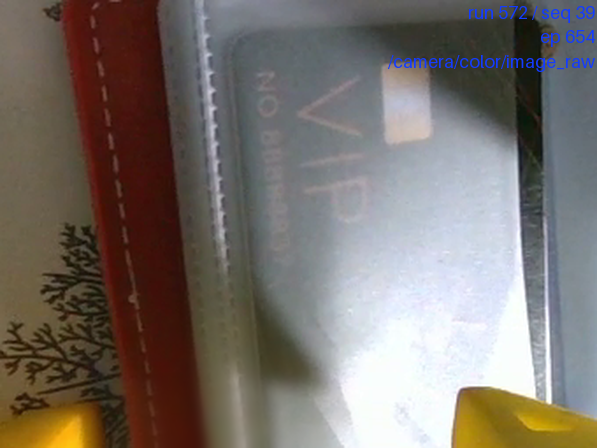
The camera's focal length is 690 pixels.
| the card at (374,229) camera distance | 0.096 meters |
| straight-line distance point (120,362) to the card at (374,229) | 0.039 meters |
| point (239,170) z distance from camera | 0.084 meters |
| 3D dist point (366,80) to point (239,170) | 0.022 meters |
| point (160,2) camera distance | 0.081 meters |
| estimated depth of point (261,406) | 0.092 meters |
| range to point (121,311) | 0.088 meters |
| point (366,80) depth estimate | 0.090 meters |
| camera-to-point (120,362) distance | 0.090 meters |
